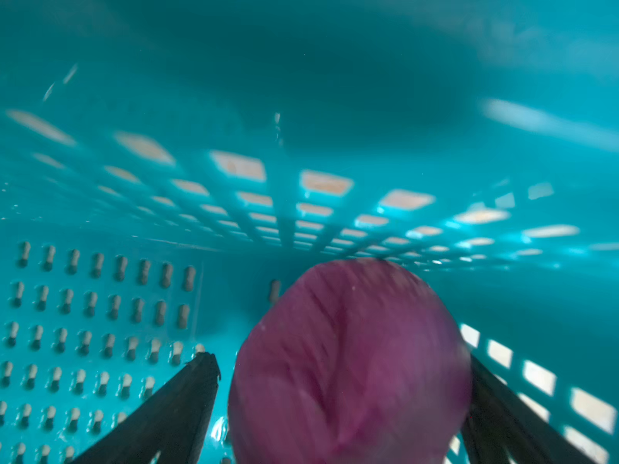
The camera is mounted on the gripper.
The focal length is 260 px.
Q1. What distance is the basket at pixel [88, 321] from the camera at, in cm? Roughly is fine.
A1. 12 cm

Q2. Judging from the image, how far is the point at [334, 424] from the basket at pixel [88, 321], in cm? Roughly is fine.
A2. 11 cm

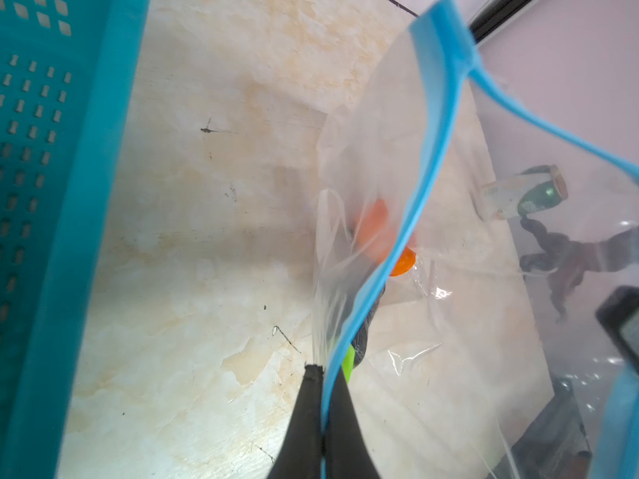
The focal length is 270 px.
Q3. What distance is the point at [3, 58] from the camera at, in cm? Roughly is fine.
A3. 17 cm

Q4. Judging from the image, how far is the point at [316, 86] from the point at [304, 228], in cm? Roughly is fine.
A4. 17 cm

